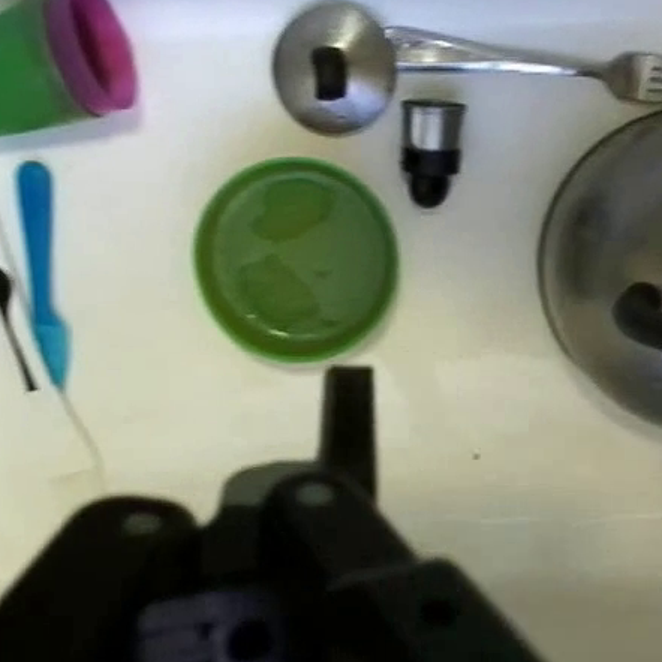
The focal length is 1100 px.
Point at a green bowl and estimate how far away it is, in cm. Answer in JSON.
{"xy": [295, 261], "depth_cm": 64.3}
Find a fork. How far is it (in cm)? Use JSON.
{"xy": [533, 60], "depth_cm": 63.7}
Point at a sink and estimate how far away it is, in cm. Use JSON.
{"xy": [487, 554], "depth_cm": 70.2}
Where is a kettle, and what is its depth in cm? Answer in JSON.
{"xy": [623, 240], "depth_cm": 58.2}
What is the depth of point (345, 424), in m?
0.151
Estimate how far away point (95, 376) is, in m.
0.691
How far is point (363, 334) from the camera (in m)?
0.643
